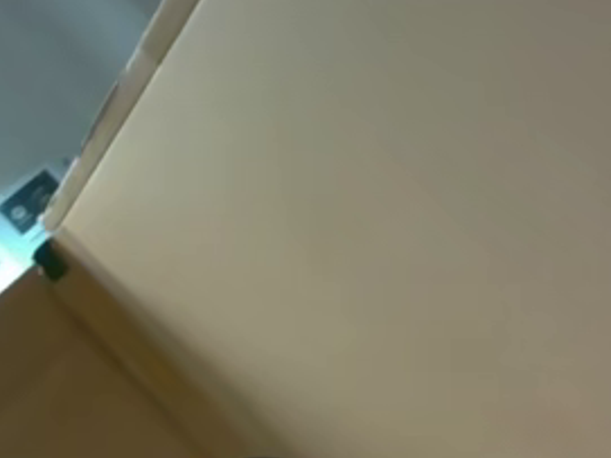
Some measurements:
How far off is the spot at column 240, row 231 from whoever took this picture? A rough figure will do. 92 cm.
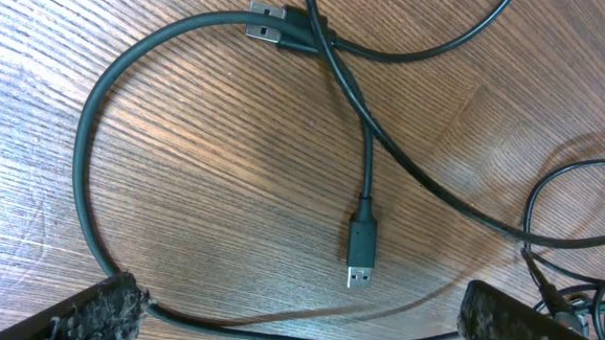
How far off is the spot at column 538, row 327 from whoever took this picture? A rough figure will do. 7 cm.
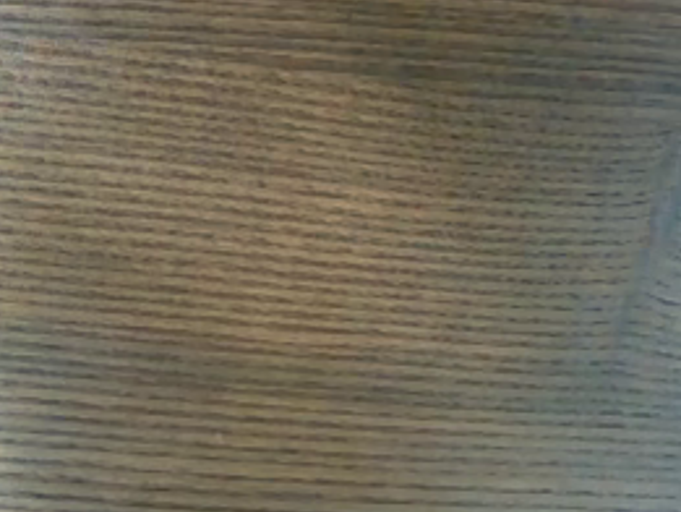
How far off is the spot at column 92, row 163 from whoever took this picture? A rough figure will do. 12 cm.
